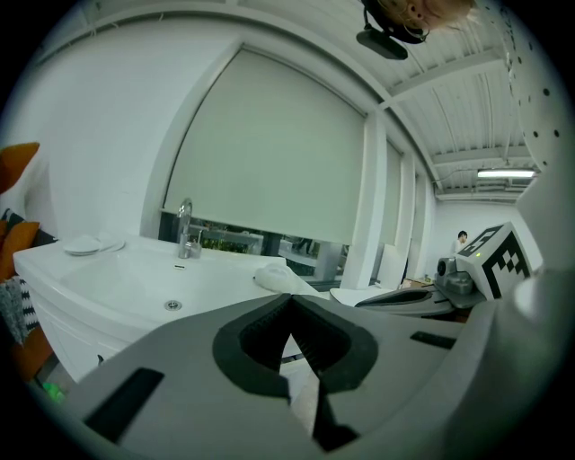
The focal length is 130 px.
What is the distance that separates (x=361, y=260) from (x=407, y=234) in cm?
113.3

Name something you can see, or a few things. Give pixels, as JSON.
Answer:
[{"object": "sink basin", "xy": [152, 278]}]

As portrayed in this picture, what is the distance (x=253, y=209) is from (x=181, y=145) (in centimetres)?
61.4

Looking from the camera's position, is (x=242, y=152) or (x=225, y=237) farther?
(x=225, y=237)

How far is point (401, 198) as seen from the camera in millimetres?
1714

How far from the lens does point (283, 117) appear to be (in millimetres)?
854

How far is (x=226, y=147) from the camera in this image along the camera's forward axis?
728 millimetres

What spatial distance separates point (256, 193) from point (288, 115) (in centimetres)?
68.4

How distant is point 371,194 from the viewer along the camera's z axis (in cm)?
117.6

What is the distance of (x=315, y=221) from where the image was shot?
1055 millimetres

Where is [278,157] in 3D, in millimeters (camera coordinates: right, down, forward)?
(-71, -487, 877)

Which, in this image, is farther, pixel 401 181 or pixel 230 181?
pixel 401 181

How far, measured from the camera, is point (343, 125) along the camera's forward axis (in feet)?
3.64

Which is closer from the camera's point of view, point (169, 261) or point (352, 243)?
point (169, 261)

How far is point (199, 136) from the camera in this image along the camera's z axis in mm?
648

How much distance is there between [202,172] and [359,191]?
1.36m

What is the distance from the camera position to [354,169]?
120.4 cm

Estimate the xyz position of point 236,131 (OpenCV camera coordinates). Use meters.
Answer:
(-0.340, -0.624, 0.737)
